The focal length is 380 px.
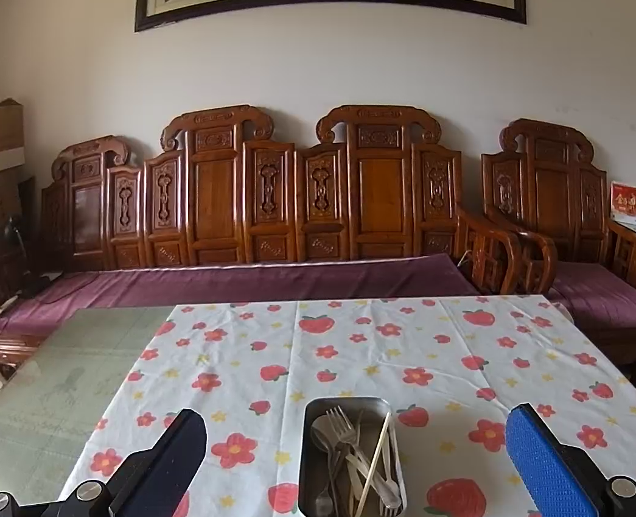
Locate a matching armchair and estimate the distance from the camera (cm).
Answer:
(565, 231), 147.8 cm

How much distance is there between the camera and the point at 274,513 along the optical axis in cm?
38.3

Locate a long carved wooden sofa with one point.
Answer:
(260,208)

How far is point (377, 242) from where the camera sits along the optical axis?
1.55 metres

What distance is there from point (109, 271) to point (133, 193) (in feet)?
1.25

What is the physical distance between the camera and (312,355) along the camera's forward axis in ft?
2.35

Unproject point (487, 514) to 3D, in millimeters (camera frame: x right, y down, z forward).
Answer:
(204, 311, 346)

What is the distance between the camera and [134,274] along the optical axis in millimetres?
1518

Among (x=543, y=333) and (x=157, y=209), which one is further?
(x=157, y=209)

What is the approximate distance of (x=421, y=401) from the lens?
22.32 inches

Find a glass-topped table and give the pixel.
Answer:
(72, 371)

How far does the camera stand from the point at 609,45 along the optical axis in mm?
1284

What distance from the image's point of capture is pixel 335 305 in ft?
3.00

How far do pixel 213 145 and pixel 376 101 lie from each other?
0.72 meters

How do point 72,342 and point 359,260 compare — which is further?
point 359,260

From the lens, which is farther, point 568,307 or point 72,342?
point 568,307

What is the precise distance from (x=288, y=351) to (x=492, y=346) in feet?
1.39

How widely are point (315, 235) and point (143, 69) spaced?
46.12 inches

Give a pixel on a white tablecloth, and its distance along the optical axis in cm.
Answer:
[357,353], 71.4 cm

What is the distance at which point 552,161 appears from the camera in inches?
57.38

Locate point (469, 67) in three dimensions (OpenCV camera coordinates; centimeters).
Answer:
(64.4, -87.7, 142.6)
